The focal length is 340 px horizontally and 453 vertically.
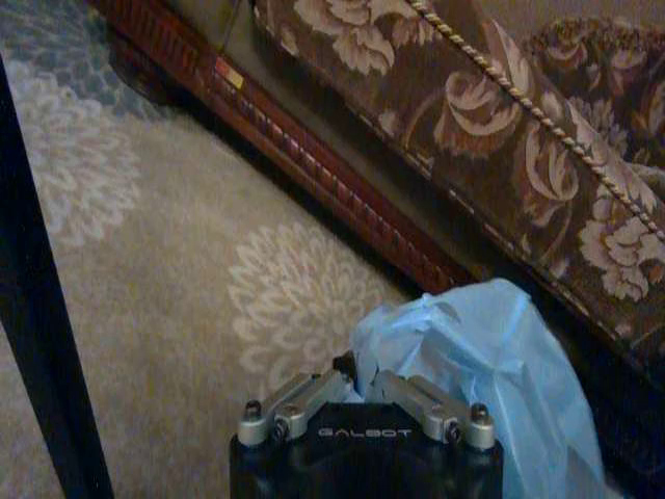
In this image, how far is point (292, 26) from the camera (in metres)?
0.54

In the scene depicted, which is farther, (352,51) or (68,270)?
(352,51)

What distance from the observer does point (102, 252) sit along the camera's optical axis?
468 millimetres

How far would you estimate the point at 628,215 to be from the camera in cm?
61.3

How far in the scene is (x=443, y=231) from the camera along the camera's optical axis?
0.74m

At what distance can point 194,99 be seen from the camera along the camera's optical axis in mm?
821

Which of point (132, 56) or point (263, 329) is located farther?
point (132, 56)

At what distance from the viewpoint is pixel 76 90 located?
1.993 ft

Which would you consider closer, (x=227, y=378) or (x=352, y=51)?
(x=227, y=378)

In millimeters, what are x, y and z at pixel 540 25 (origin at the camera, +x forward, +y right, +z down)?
(1147, 697, -581)

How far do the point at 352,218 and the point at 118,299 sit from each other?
1.475ft

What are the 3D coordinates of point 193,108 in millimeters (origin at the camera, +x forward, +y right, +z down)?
(793, -337, -254)

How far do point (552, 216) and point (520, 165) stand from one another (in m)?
0.10

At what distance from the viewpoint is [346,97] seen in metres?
0.58

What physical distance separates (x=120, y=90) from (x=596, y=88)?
4.459 ft

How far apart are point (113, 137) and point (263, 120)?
26.7cm

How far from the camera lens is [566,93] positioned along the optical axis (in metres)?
1.09

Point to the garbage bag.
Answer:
(487,374)
